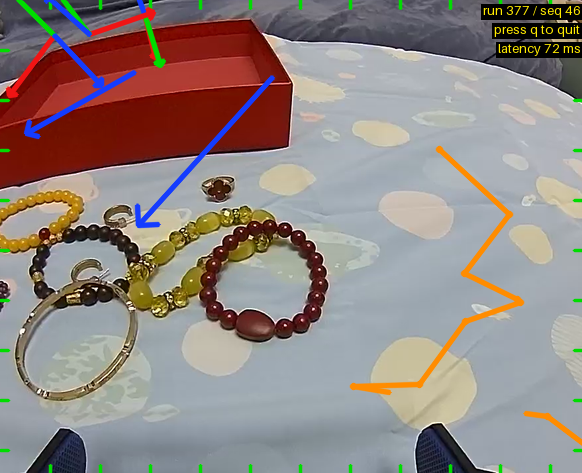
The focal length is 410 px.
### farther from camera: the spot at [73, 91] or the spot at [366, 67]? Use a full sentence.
Measured from the camera, the farther of the spot at [73, 91] and the spot at [366, 67] is the spot at [366, 67].

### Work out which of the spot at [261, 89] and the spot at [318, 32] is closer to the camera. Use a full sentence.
Out of the spot at [261, 89] and the spot at [318, 32], closest to the camera is the spot at [261, 89].

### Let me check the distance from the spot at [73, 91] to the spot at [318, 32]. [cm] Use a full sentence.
The estimated distance from the spot at [318, 32] to the spot at [73, 91] is 67.9 cm.

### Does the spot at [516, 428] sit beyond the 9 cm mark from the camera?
Yes.

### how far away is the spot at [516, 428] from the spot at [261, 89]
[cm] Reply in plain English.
Straight-line distance, the spot at [261, 89] to the spot at [516, 428]: 23.6 cm.

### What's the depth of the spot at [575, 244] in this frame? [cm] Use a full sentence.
The spot at [575, 244] sits 23.8 cm from the camera.

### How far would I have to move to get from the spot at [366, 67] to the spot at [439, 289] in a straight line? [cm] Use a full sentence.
The spot at [439, 289] lies at a distance from the spot at [366, 67] of about 35.1 cm.

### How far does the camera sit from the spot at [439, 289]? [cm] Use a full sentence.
The camera sees the spot at [439, 289] at a depth of 19.6 cm.

